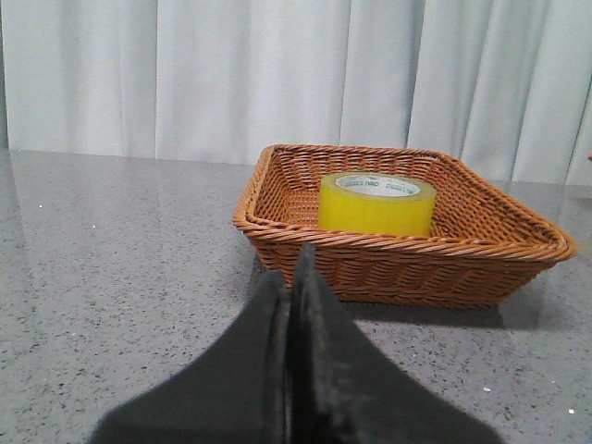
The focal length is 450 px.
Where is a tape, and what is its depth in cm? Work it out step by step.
Pixel: (363, 203)
Endpoints: (319, 199), (433, 207)
Apparent size = sqrt((433 - 319)**2 + (207 - 199)**2) = 114 px
True size ~ 10.5 cm
Depth = focal length * true size / apparent size = 450 * 10.5 / 114 = 41.4 cm
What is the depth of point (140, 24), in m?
0.725
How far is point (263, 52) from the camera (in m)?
0.745
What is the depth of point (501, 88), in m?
0.759
